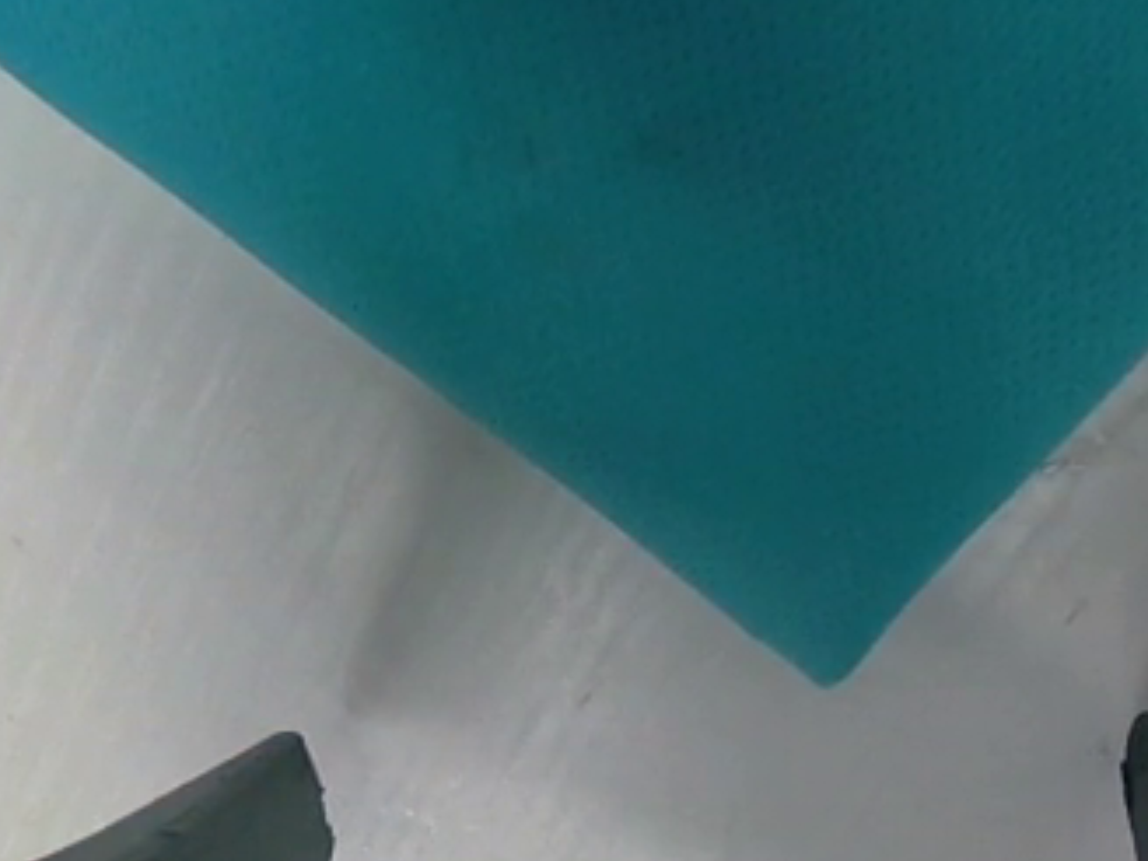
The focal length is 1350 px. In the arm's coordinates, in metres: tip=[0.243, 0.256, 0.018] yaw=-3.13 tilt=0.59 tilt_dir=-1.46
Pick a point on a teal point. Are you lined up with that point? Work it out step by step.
Teal point: at (824, 656)
Where the gripper would land: (744, 726)
Offset right in the picture: about 0.009 m
Offset up in the picture: about 0.013 m
Picture right, in the arm's axes = (cos(yaw), sin(yaw)) = (cos(-3.13), sin(-3.13)) = (-1.000, -0.012)
Picture up, in the arm's axes = (-sin(yaw), cos(yaw)) = (0.012, -1.000)
Move = offset right * picture right + offset up * picture up = 0.009 * (-1.000, -0.012) + 0.013 * (0.012, -1.000) = (-0.009, -0.013) m
New position = tip + move = (0.243, 0.256) + (-0.009, -0.013) = (0.234, 0.243) m
Distance to move = sqrt((-0.009)^2 + (-0.013)^2) = 0.016 m
Lined up (within 0.02 m)? 0.016 < 0.02, so yes
